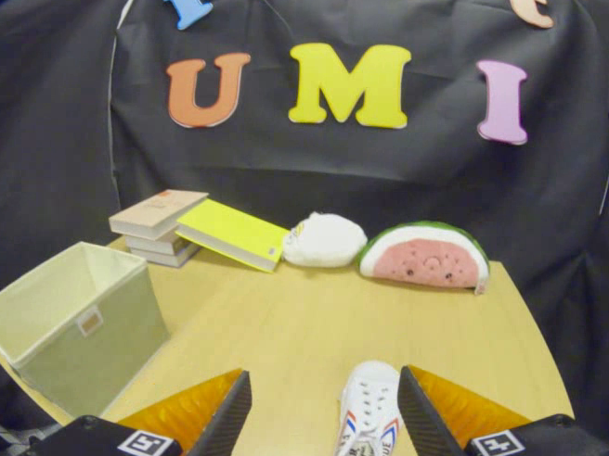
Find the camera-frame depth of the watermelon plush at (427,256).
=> About 58cm
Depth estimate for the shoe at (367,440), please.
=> About 23cm
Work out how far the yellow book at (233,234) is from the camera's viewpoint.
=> About 70cm
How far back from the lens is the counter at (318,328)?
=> About 48cm
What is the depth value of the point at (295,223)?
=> About 100cm
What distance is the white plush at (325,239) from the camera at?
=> About 67cm
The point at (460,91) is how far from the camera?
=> About 72cm
